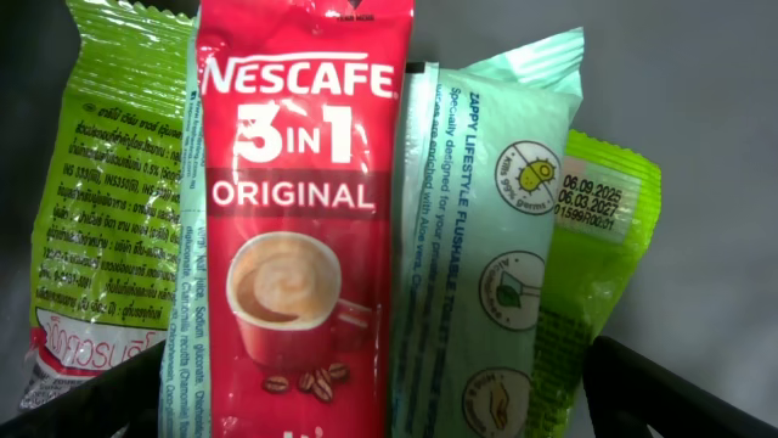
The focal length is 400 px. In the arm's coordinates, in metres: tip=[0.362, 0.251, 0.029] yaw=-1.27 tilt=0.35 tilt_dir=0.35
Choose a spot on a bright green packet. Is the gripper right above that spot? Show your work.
Bright green packet: at (106, 223)
Going straight down, the gripper lands at: (386, 360)
Gap right in the image ≈ -0.065 m
Gap up in the image ≈ 0.033 m
Image right, in the arm's axes = (cos(yaw), sin(yaw)) = (cos(-1.27), sin(-1.27)) = (0.296, -0.955)
Image up, in the arm's axes = (-sin(yaw), cos(yaw)) = (0.955, 0.296)
Move = gap right * image right + gap up * image up = -0.065 * (0.296, -0.955) + 0.033 * (0.955, 0.296) = (0.012, 0.072) m
Goal = tip + move = (0.362, 0.251) + (0.012, 0.072) = (0.374, 0.323) m
Length of the move = sqrt(0.012^2 + 0.072^2) = 0.073 m
Lined up (within 0.02 m)? 0.073 >= 0.02, so no
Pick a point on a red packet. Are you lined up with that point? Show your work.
Red packet: at (300, 59)
Going straight down, the gripper lands at: (386, 360)
Gap right in the image ≈ -0.014 m
Gap up in the image ≈ 0.063 m
Image right, in the arm's axes = (cos(yaw), sin(yaw)) = (cos(-1.27), sin(-1.27)) = (0.296, -0.955)
Image up, in the arm's axes = (-sin(yaw), cos(yaw)) = (0.955, 0.296)
Move = gap right * image right + gap up * image up = -0.014 * (0.296, -0.955) + 0.063 * (0.955, 0.296) = (0.056, 0.032) m
Goal = tip + move = (0.362, 0.251) + (0.056, 0.032) = (0.418, 0.283) m
Length of the move = sqrt(0.056^2 + 0.032^2) = 0.064 m
Lined up (within 0.02 m)? 0.064 >= 0.02, so no
